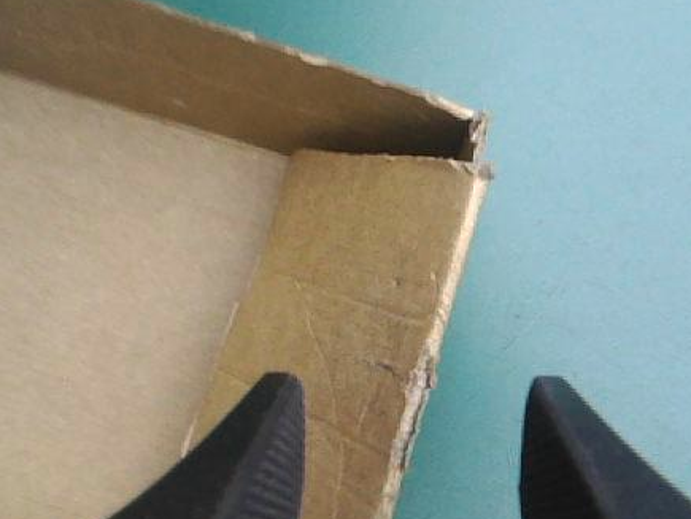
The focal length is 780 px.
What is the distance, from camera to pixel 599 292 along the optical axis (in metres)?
0.30

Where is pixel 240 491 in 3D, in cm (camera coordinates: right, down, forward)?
(-1.1, 2.5, 8.7)

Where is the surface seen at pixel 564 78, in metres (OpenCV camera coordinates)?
(0.088, -0.073, 0.309)

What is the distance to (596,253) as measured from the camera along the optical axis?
30.6cm

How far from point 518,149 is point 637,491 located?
23.8 centimetres

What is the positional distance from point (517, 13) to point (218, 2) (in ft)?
0.40

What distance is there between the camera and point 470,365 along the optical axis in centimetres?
30.9

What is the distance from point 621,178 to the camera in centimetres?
30.6

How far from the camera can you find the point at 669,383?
0.30 metres

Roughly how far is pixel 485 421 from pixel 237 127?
147mm

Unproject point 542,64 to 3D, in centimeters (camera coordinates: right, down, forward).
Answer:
(7.9, -7.9, 31.0)

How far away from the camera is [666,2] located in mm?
306

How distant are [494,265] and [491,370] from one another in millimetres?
41

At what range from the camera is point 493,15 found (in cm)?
31.2

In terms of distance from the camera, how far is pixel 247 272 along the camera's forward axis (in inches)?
12.07

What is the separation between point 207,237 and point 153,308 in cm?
3.4

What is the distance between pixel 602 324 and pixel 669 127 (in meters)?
0.08

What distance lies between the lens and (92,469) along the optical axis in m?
0.31
